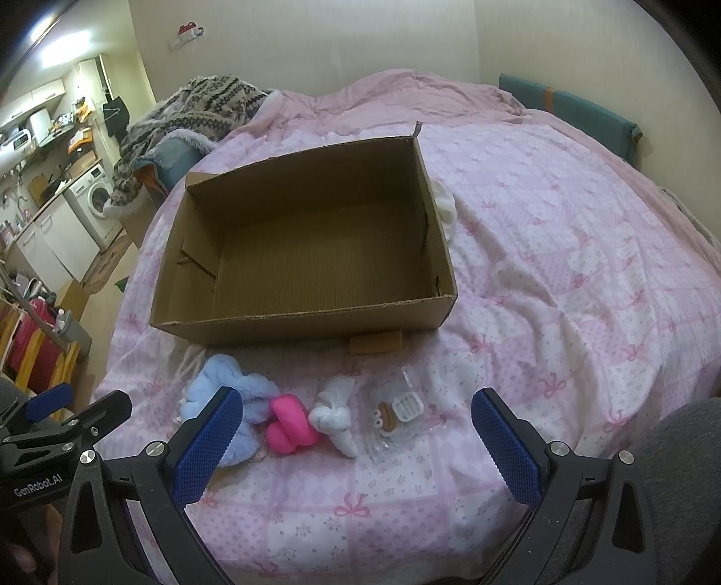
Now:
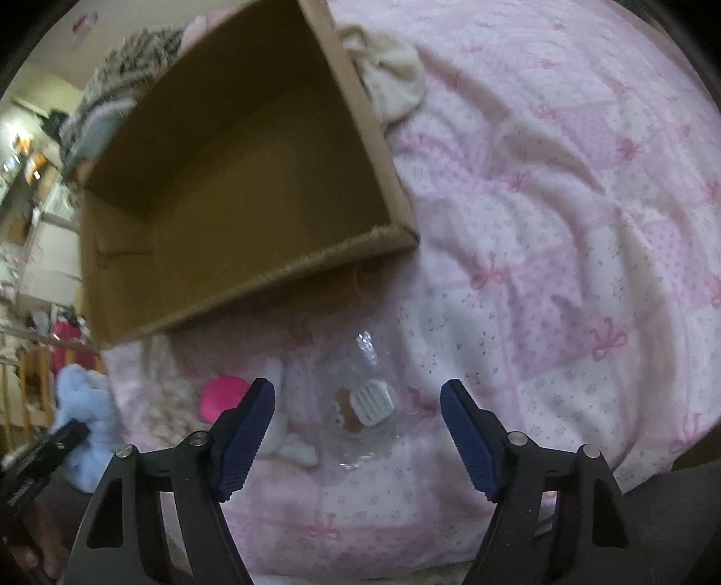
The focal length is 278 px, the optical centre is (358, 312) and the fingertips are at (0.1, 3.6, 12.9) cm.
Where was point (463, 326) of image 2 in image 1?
[465, 371]
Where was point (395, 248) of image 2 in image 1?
[428, 322]
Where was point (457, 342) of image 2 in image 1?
[461, 380]
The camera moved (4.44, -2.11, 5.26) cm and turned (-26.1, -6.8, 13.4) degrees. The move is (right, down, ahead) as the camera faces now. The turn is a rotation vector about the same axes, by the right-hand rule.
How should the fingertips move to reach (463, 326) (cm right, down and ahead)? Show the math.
Same point in image 1: (465, 371)
Lens distortion: too large to triangulate
Estimated depth: about 14.8 cm
Right of the camera: about 5.9 cm
Down from the camera: about 0.8 cm
From the fingertips = (right, down, depth) - fingertips = (5.9, 0.8, 14.8) - (0.1, 3.6, 12.9) = (5.8, -2.8, 1.9) cm
Between the fingers? no
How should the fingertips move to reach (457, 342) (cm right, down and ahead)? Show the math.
Same point in image 1: (461, 380)
Lens distortion: too large to triangulate
Estimated depth: about 14.6 cm
Right of the camera: about 5.5 cm
Down from the camera: about 1.7 cm
From the fingertips = (right, down, depth) - fingertips = (5.5, 1.7, 14.6) - (0.1, 3.6, 12.9) = (5.4, -1.9, 1.7) cm
Between the fingers? no
